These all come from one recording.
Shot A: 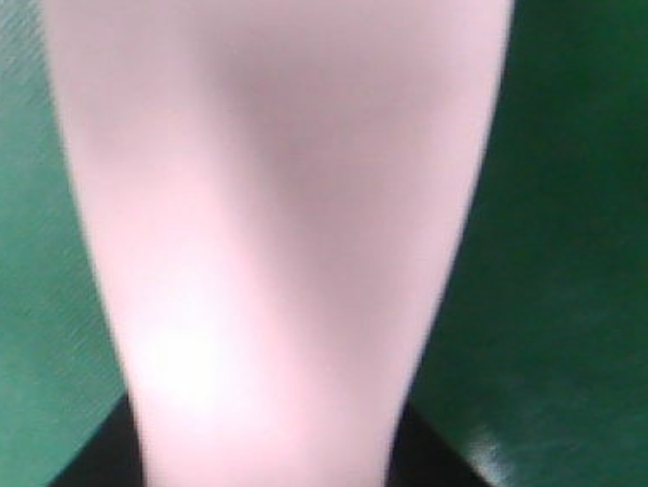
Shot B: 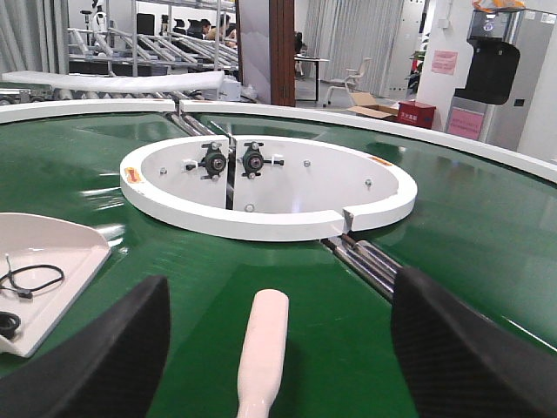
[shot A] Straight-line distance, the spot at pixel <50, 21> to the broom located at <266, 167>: 24mm.
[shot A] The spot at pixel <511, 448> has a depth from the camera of 199mm.
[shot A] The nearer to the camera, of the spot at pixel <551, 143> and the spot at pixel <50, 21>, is the spot at pixel <50, 21>.
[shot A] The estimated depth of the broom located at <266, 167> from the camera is 75mm.
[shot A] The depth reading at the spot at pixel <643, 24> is 159mm.
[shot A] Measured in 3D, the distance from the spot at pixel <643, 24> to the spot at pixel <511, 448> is 96mm.
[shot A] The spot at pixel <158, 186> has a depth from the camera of 79mm.
